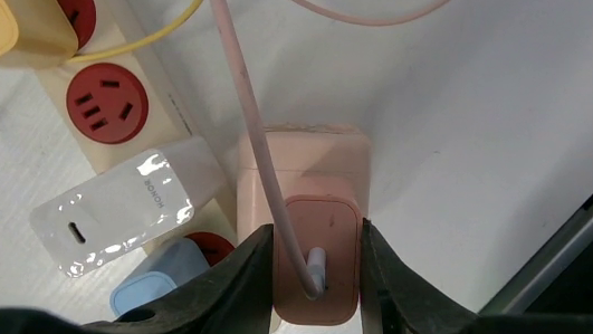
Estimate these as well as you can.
> To tow the cream power strip further from the centre of the photo, which side of it should the rope be tied to, left or right?
left
> If a cover slid in from the right edge of the image, would the yellow plug at (19, 28) be hidden after or before the white plug at (151, 193)?
after
> In the image, which direction should the cream power strip be nudged to increase its distance from the yellow plug at (19, 28), left or right?
right
> Picture a shutter sliding down over the image from the top. Which gets covered first: the yellow plug at (19, 28) or the cream power strip?
the yellow plug
> Reading the picture as a north-up map, is the cream power strip further north than the white plug at (151, 193)?
yes
> If the robot collected items in top-down order as shown in the photo, which of the white plug at (151, 193) or the yellow plug at (19, 28) would be collected later?
the white plug
